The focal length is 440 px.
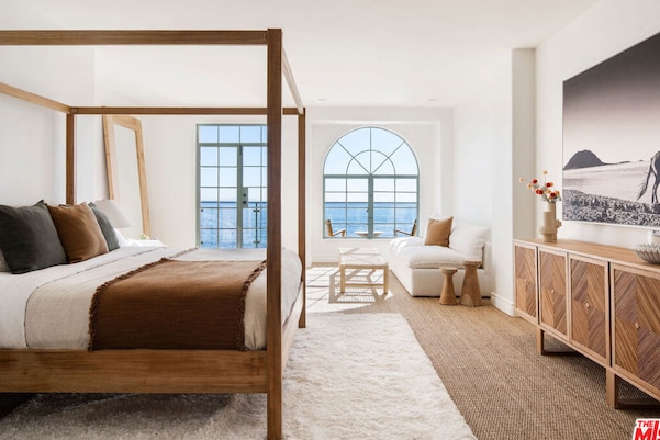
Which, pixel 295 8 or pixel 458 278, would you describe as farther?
pixel 458 278

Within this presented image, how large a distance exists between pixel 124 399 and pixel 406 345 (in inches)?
78.5

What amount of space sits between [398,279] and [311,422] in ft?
14.5

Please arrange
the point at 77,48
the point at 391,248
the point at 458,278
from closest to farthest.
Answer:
the point at 77,48, the point at 458,278, the point at 391,248

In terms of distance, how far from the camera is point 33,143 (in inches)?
141

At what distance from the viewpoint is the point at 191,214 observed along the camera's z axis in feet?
25.0

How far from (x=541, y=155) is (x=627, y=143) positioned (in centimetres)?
131

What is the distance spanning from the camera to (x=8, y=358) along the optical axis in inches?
81.3

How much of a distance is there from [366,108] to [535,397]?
554cm

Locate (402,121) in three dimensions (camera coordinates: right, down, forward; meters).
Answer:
(1.21, -1.64, 7.25)

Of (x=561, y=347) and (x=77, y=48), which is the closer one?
(x=561, y=347)

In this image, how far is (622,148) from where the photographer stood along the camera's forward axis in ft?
9.82

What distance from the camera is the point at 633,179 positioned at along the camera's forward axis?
2895mm

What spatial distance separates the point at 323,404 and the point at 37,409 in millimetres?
1526

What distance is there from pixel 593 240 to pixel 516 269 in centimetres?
61

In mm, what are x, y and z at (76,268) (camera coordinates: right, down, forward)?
(-1570, 299, 2714)

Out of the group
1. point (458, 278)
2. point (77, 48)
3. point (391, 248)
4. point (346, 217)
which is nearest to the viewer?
point (77, 48)

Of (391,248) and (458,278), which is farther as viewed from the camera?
(391,248)

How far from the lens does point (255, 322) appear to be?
6.80 ft

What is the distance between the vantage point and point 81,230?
3129mm

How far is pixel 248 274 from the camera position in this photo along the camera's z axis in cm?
249

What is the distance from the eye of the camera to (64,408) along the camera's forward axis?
2348 millimetres

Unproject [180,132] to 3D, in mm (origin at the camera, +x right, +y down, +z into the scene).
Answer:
(-2597, -1528, 7621)
